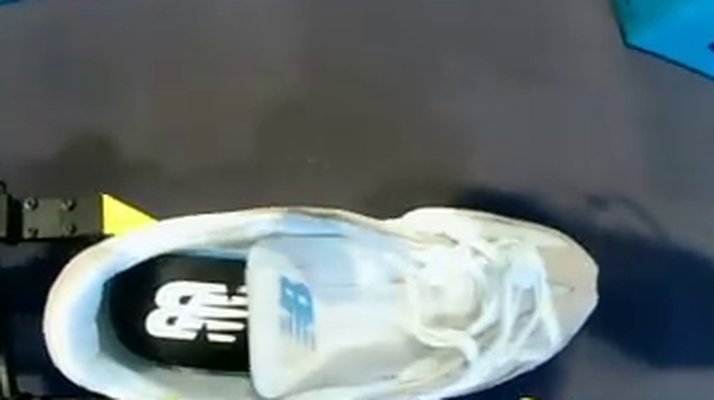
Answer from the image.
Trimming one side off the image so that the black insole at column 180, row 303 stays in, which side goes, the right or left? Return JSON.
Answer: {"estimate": "right"}
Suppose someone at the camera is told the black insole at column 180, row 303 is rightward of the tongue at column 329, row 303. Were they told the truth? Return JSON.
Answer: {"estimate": "no"}
